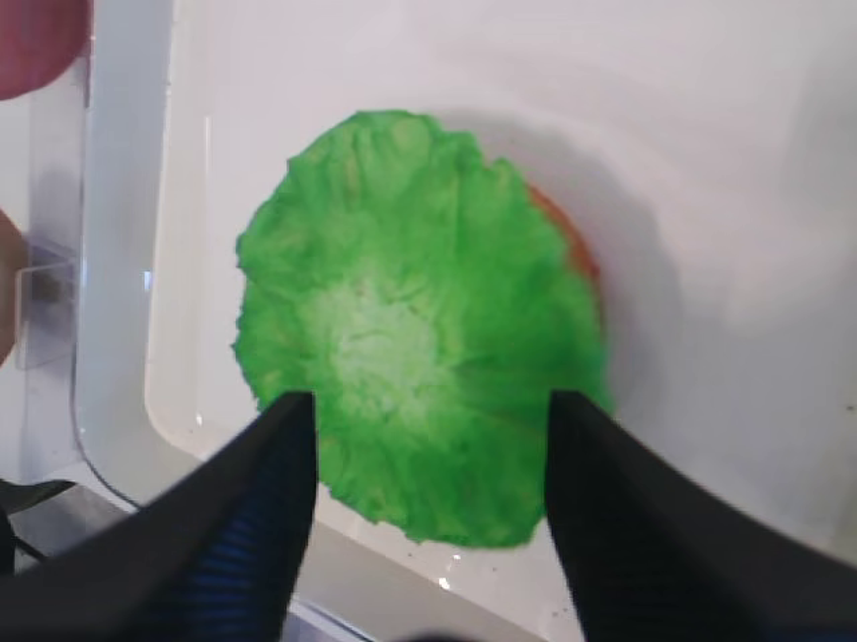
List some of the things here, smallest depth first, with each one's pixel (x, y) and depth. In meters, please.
1. white plastic tray: [703, 151]; 0.156 m
2. brown round object: [581, 260]; 0.157 m
3. green lettuce leaf: [403, 278]; 0.161 m
4. brown round object: [39, 39]; 0.214 m
5. clear plastic container: [44, 47]; 0.217 m
6. brown round object: [14, 250]; 0.260 m

